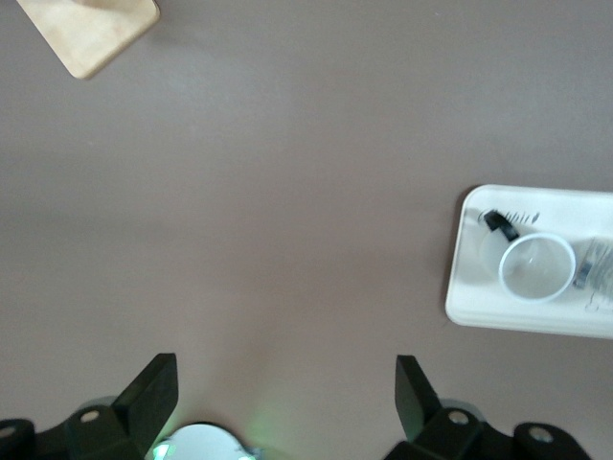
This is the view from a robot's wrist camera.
what depth is the tray @ [466, 304] at
(1) 58.0 cm
(2) 33.3 cm
(1) 58.0 cm
For the log: distance between pixel [483, 138] and the tray @ [466, 304]?
(1) 25.2 cm
(2) 8.8 cm
(3) 14.9 cm
(1) 25.2 cm
what is distance of pixel [190, 446] to the camera
(1) 65.2 cm
(2) 129.1 cm
(3) 255.5 cm
(4) 32.9 cm
(1) 65.2 cm
What is the Euclidean distance between pixel [267, 269] and the cup @ [537, 268]?
(1) 20.9 cm
(2) 40.7 cm
(2) 40.7 cm
Report the depth value at the cup @ [537, 268].
(1) 54.3 cm
(2) 38.5 cm
(1) 54.3 cm
Which lies at a shorter distance from the camera: pixel [39, 394] or pixel [267, 269]?
(1) pixel [267, 269]
(2) pixel [39, 394]
(1) pixel [267, 269]
depth of pixel [483, 138]
(1) 86.9 cm
(2) 52.1 cm
(3) 31.2 cm
(2) 52.1 cm
